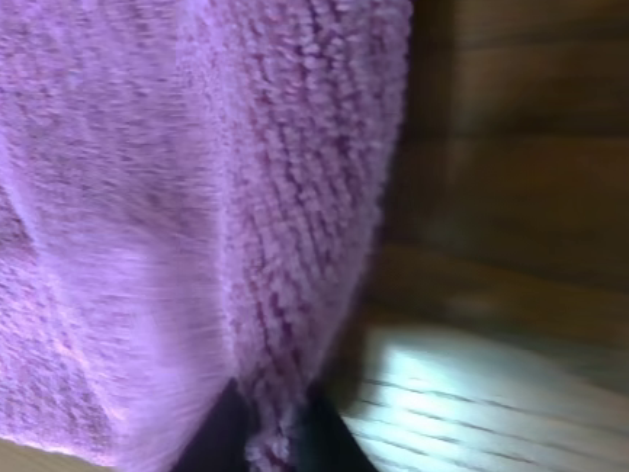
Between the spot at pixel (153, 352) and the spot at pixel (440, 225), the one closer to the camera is the spot at pixel (440, 225).
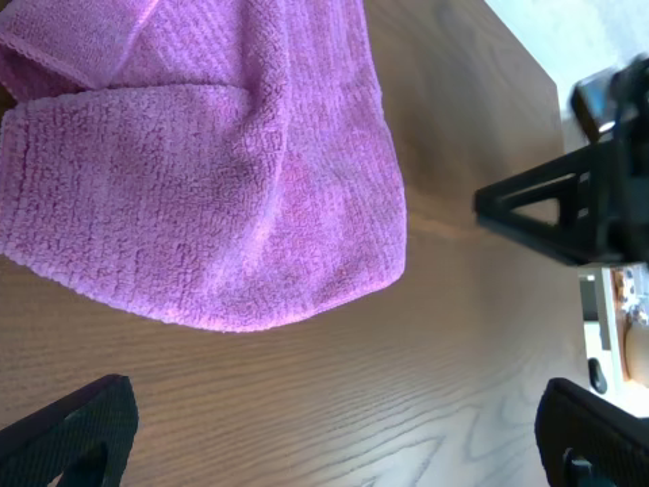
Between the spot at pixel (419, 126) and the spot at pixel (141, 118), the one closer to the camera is the spot at pixel (141, 118).
